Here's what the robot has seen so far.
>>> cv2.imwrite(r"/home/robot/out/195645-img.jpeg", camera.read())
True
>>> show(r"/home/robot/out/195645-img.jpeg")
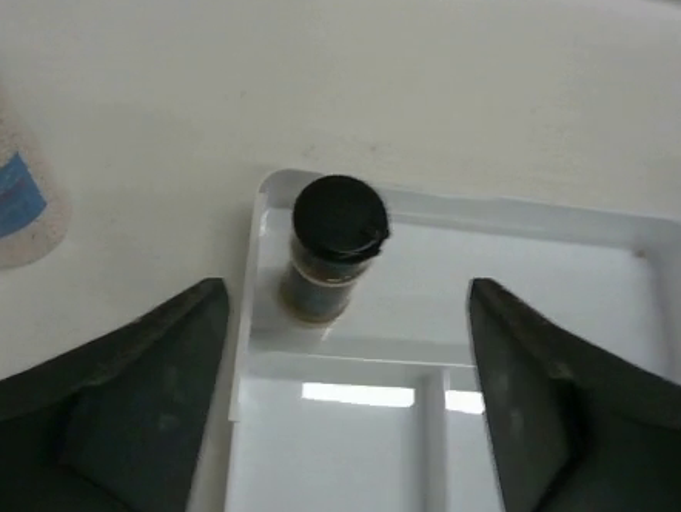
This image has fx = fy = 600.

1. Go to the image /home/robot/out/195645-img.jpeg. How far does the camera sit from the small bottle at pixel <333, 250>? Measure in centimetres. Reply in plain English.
The small bottle at pixel <333, 250> sits 24.6 cm from the camera.
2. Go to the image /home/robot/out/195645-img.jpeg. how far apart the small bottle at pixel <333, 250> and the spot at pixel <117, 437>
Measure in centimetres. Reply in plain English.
The small bottle at pixel <333, 250> and the spot at pixel <117, 437> are 16.0 cm apart.
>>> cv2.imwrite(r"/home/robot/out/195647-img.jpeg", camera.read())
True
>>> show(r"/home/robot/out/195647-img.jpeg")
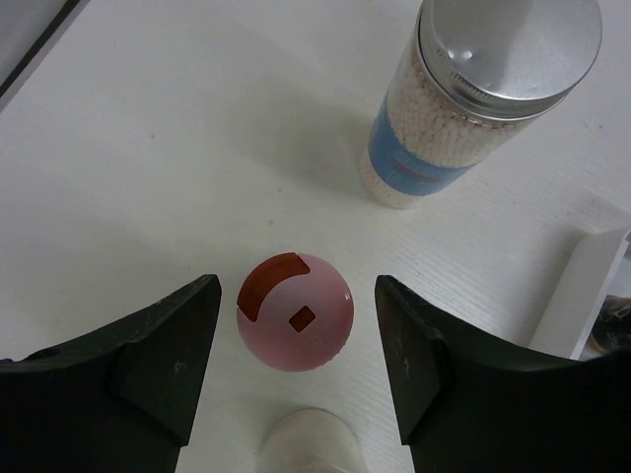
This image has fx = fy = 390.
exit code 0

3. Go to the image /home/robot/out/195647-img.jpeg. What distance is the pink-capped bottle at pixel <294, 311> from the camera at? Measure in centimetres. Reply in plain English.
The depth of the pink-capped bottle at pixel <294, 311> is 14.9 cm.
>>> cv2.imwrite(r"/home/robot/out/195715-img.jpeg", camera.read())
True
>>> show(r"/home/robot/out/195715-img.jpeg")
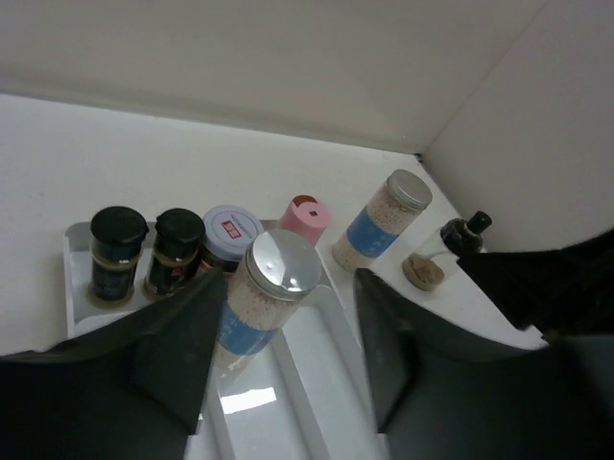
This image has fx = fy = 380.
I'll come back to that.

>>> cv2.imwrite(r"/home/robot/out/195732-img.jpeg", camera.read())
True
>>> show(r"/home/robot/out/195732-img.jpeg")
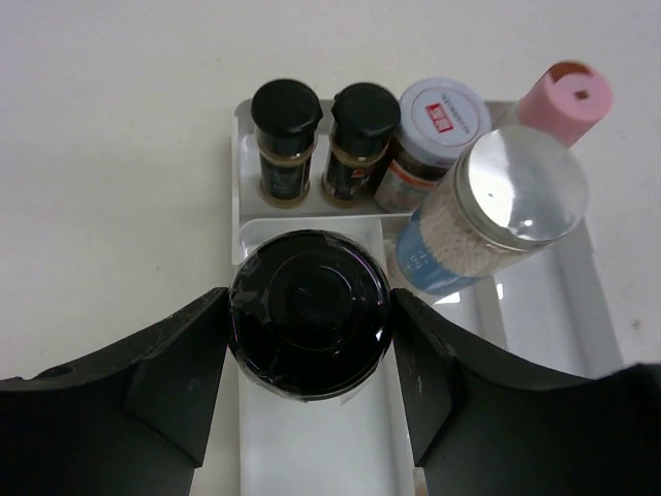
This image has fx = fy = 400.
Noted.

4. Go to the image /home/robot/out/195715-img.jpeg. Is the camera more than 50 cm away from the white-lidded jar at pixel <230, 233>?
no
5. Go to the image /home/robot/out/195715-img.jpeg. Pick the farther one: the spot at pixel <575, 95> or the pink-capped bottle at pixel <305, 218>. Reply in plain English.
Out of the spot at pixel <575, 95> and the pink-capped bottle at pixel <305, 218>, the one further from the camera is the spot at pixel <575, 95>.
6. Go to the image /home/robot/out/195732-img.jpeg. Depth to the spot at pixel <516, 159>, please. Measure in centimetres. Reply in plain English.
The depth of the spot at pixel <516, 159> is 17.8 cm.
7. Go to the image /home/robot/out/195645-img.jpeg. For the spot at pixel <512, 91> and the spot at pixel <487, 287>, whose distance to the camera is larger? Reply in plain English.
From the camera's viewpoint, the farther of the spot at pixel <512, 91> and the spot at pixel <487, 287> is the spot at pixel <512, 91>.
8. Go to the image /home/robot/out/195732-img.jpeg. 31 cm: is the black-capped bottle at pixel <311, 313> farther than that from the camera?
no
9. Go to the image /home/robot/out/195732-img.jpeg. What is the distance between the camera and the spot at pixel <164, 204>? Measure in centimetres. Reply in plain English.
From the lens, the spot at pixel <164, 204> is about 31.8 cm away.
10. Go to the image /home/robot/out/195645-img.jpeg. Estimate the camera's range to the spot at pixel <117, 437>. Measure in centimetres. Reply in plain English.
Relative to the camera, the spot at pixel <117, 437> sits at a depth of 9.1 cm.
